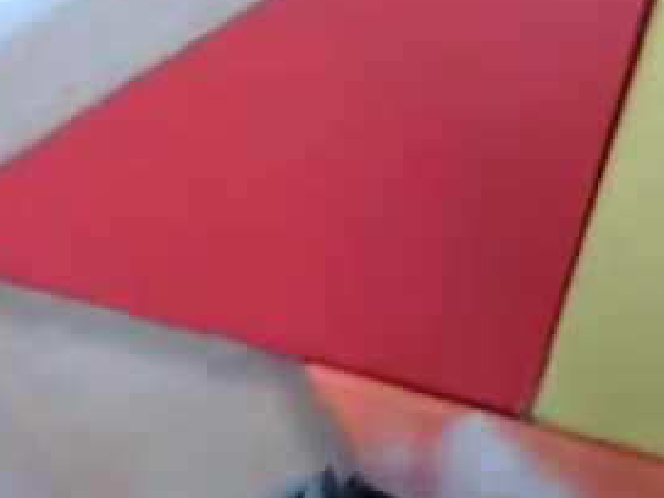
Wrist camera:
- Quick one: depth of the spot at [323, 172]? Reply in plain English.
- It's roughly 11.8 centimetres from the lens.
- How far is the red triangle at pixel [330, 167] from me, looking through this camera? Reply in plain English.
- About 11.8 centimetres from the camera.
- From this vantage point, how far off is the spot at [223, 67]? Reply in plain English.
- Somewhere near 11.8 centimetres.
- is the spot at [552, 123] closer than 25 centimetres to the camera
True or false?
- true
- For this image, determine the depth of the spot at [345, 81]. Reply in plain English.
- 11.7 centimetres from the camera.
- In this picture, how far from the camera is the spot at [523, 120]? Reply in plain English.
- 11.6 centimetres or so.
